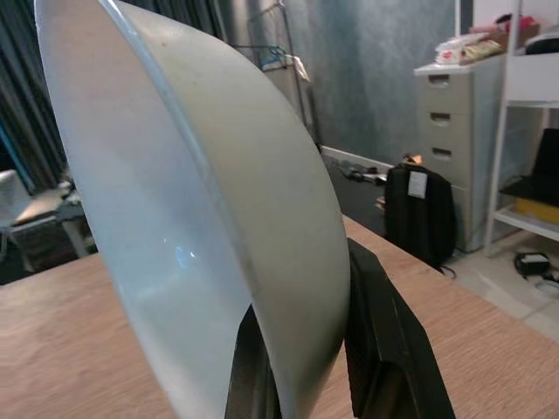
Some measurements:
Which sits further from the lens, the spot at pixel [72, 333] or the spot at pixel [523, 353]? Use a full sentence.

Seen from the camera, of the spot at pixel [523, 353] and the spot at pixel [72, 333] the further one is the spot at pixel [72, 333].

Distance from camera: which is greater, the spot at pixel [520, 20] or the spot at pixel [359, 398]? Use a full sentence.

Looking at the spot at pixel [520, 20] and the spot at pixel [359, 398], the one further back is the spot at pixel [520, 20].

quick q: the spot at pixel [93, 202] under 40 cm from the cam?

Yes

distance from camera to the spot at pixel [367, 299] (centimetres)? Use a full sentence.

The distance from the camera to the spot at pixel [367, 299] is 7 cm.

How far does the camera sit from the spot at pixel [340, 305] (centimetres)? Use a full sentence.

From the viewpoint of this photo, the spot at pixel [340, 305] is 7 cm away.

